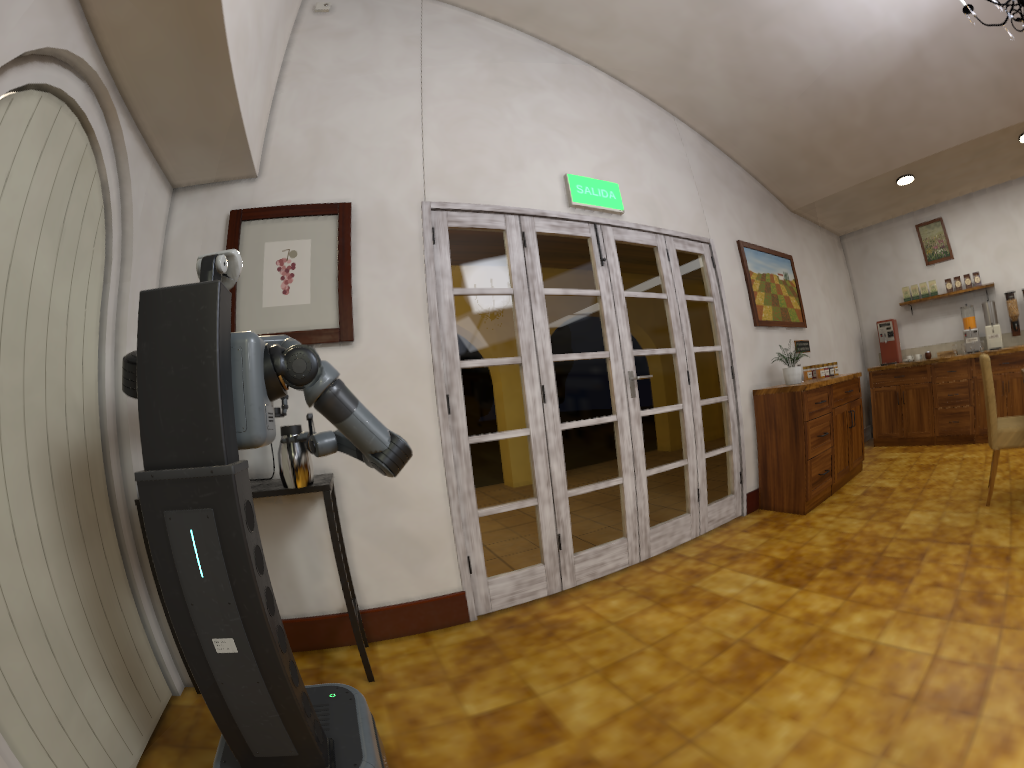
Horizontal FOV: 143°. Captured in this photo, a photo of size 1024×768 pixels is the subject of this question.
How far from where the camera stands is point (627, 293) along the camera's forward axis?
2.26m

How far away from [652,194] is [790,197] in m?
2.02

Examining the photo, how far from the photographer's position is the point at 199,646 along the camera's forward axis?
493 millimetres

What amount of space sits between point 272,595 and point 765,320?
3.38m

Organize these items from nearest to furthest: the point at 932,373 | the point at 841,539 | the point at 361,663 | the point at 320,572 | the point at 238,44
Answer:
1. the point at 238,44
2. the point at 361,663
3. the point at 320,572
4. the point at 841,539
5. the point at 932,373

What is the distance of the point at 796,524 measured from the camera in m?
2.11

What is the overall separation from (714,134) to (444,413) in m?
3.17

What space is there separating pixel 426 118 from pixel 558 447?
188.4 cm

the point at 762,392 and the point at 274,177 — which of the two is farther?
the point at 762,392

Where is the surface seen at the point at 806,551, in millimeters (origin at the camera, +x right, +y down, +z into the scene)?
(1621, 922, 1714)

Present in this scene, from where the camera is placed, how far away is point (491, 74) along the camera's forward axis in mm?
2047

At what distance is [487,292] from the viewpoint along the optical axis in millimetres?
1923

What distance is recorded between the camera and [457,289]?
186.6cm

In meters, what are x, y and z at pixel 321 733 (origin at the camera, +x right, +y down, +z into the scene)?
(-0.427, 0.784, 0.609)

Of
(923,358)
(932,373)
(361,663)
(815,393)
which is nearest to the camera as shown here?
(361,663)

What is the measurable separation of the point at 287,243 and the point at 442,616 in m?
1.82

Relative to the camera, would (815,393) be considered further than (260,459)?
Yes

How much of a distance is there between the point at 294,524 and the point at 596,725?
136.9 cm

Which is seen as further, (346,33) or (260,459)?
(346,33)

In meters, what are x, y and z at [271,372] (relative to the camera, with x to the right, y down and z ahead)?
(-0.510, -0.024, 0.765)

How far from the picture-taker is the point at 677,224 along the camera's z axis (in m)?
2.49

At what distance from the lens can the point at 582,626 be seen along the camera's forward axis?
156.4cm

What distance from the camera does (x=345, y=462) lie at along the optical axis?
1592 mm
